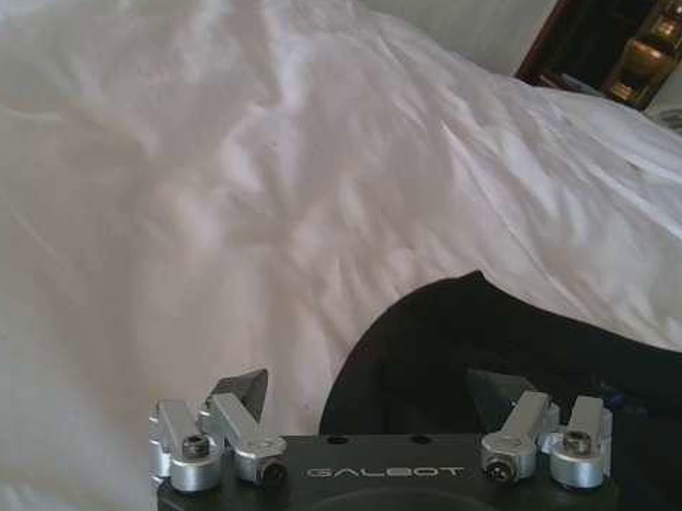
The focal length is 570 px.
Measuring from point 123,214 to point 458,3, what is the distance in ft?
11.221

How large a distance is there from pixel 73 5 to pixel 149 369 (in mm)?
356

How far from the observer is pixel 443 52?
1307 millimetres

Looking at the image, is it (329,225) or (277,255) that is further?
(329,225)

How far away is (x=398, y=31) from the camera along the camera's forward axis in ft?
4.128

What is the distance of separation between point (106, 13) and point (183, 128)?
0.157 meters

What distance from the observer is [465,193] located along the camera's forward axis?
0.541 metres

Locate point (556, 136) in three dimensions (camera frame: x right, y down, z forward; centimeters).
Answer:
(39.6, -21.8, 104.7)

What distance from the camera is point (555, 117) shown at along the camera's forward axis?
1.299 metres

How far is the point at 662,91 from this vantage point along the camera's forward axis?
245.2 cm

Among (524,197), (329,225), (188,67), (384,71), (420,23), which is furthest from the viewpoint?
(420,23)

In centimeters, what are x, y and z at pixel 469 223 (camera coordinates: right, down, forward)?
(10.9, -2.7, 48.4)

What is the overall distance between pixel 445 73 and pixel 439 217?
25.22 inches

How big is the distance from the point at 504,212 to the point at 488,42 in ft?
10.674

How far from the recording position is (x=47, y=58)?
0.356 metres

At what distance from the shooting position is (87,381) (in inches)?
7.19

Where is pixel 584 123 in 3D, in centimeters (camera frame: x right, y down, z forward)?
(56.9, -30.9, 133.4)

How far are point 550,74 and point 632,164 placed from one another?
137.4 cm

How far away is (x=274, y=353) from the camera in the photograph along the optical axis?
0.820 ft

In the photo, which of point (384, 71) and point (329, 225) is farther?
point (384, 71)

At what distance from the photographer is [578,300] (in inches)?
17.45

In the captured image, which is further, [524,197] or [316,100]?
[524,197]

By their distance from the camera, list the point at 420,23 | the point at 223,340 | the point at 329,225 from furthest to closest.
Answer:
the point at 420,23 > the point at 329,225 > the point at 223,340
